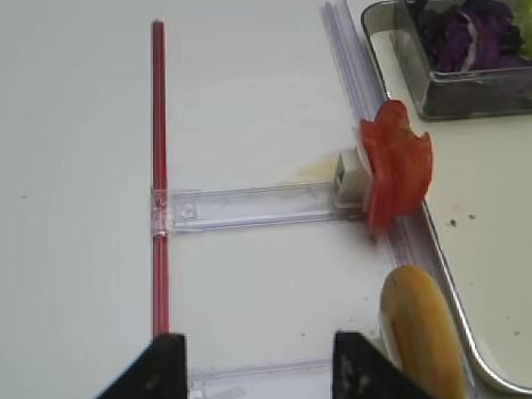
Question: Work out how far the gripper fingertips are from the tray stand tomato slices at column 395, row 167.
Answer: Approximately 273 millimeters

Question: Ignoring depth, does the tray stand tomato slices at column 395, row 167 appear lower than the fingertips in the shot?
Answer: No

